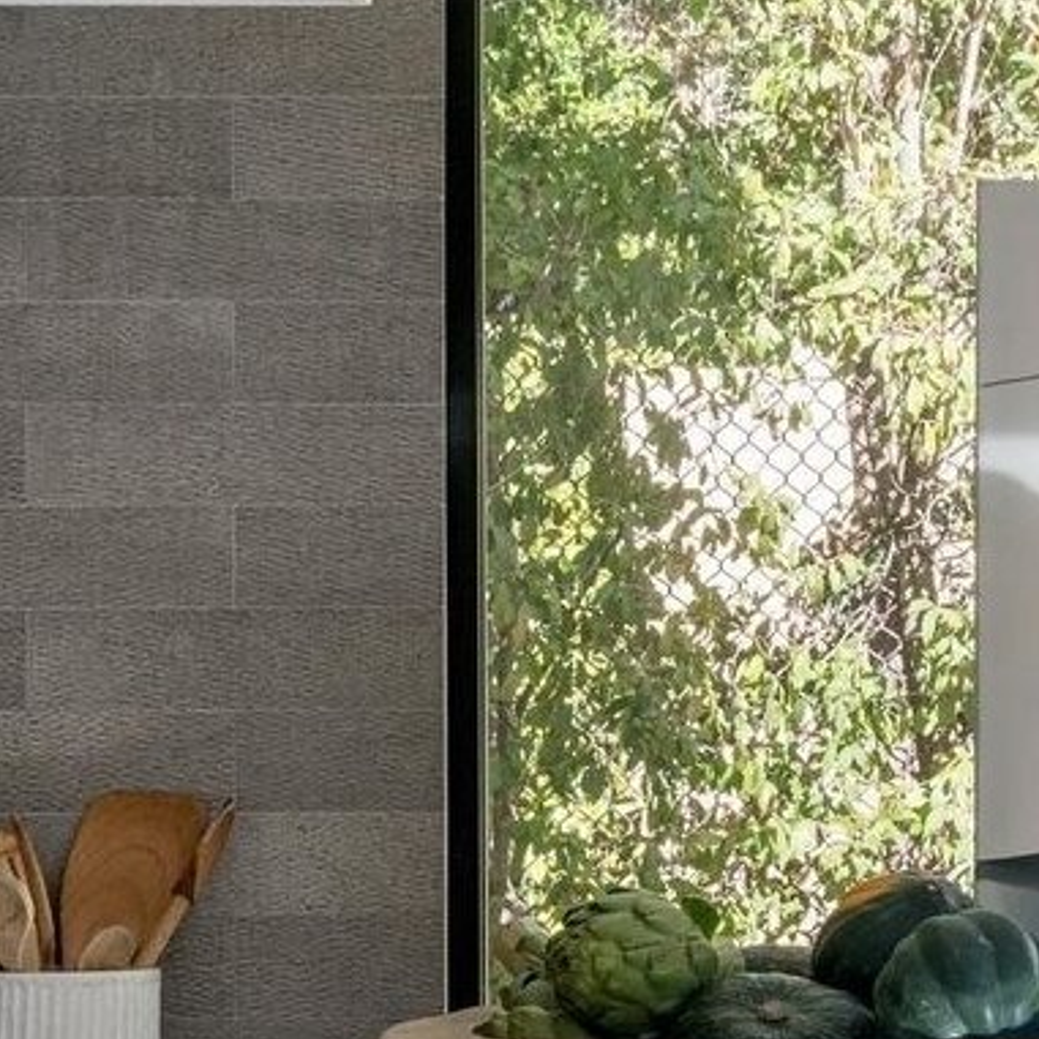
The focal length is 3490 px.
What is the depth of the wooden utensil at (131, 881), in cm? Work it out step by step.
Edge pixels: (142, 790), (142, 970)
Physical size: about 15.2 cm
Size in pixels = 970 - 790 = 180 px
Distance from the camera = focal length * physical size / size in pixels = 3490 * 15.2 / 180 = 294.7 cm
